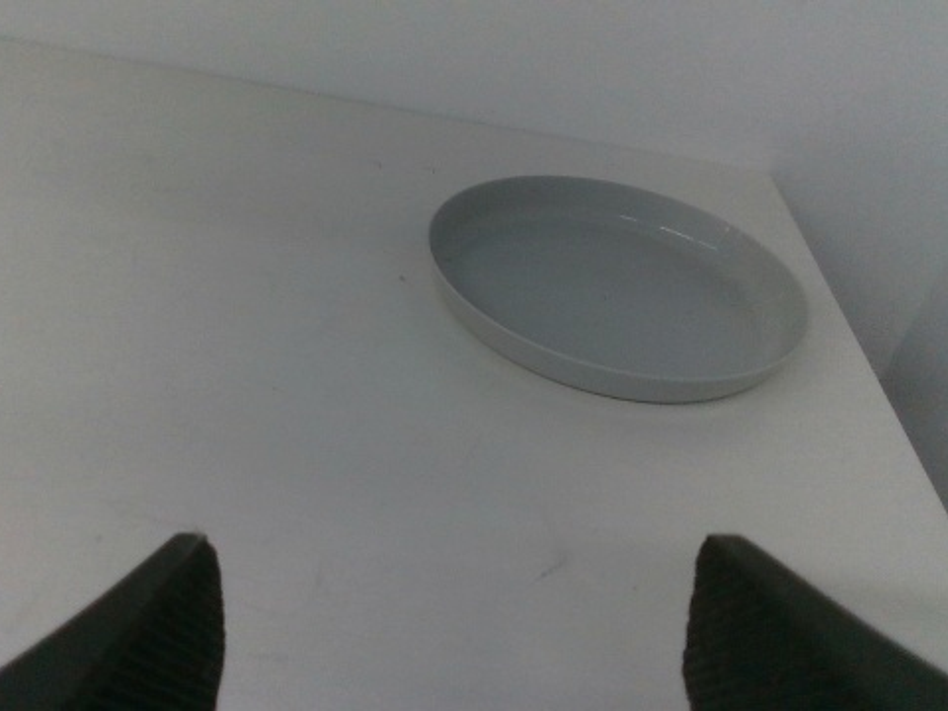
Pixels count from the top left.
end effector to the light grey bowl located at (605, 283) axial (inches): 13.4
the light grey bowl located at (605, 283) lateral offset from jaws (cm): 9.0 right
